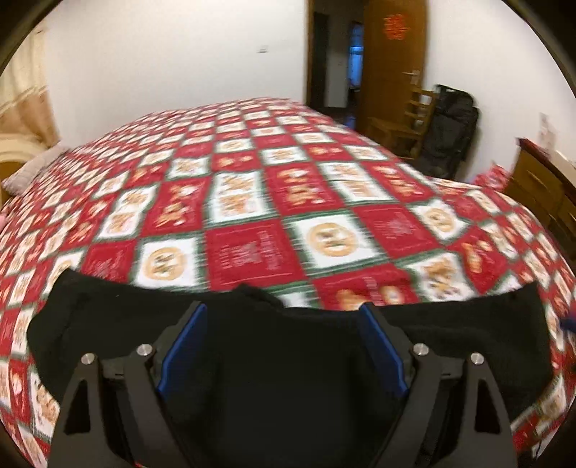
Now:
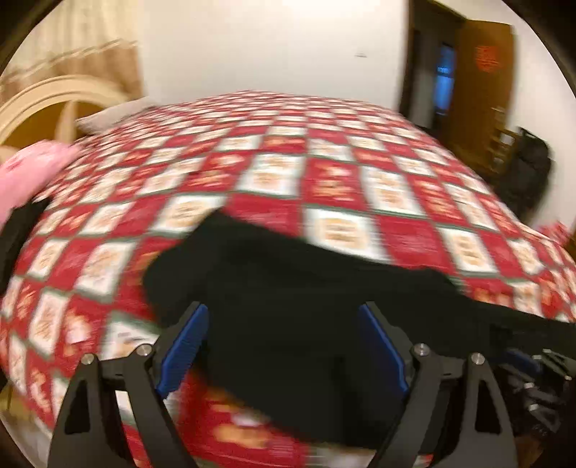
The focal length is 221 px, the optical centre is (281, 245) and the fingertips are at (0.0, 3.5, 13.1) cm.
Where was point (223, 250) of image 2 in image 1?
[68, 306]
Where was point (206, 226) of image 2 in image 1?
[59, 286]
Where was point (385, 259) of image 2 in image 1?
[198, 283]
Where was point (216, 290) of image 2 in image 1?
[71, 341]
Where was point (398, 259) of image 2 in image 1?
[215, 279]
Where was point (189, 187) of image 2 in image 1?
[67, 245]
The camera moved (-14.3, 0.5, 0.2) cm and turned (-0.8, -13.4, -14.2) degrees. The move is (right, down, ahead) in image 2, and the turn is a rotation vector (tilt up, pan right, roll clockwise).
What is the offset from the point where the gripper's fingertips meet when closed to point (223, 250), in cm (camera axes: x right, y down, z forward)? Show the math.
In image 1: (68, 306)
Lens distortion: too large to triangulate
Depth by eye ≈ 19.2 cm
Right of the camera ≈ -5.2 cm
Down from the camera ≈ 0.5 cm
Offset = (right, down, depth) - fingertips = (-5.2, 0.5, 19.2) - (0.0, 3.5, 13.1) = (-5.2, -3.0, 6.1) cm
Between the fingers? no
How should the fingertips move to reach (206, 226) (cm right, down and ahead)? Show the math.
In image 1: (59, 286)
Lens distortion: too large to triangulate
Depth by eye ≈ 20.9 cm
Right of the camera ≈ -7.4 cm
Down from the camera ≈ -1.9 cm
Offset = (right, down, depth) - fingertips = (-7.4, -1.9, 20.9) - (0.0, 3.5, 13.1) = (-7.4, -5.4, 7.8) cm
Between the fingers? no
